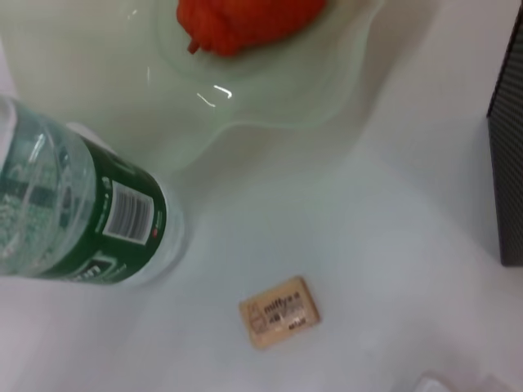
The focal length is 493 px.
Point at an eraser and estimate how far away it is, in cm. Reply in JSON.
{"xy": [279, 310], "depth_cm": 22.1}
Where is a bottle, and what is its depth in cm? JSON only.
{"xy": [77, 221], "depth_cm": 17.2}
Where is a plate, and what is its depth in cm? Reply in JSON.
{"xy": [269, 98], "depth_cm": 25.6}
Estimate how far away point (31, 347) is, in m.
0.26
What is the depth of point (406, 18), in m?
0.25
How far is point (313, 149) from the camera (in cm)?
24.5
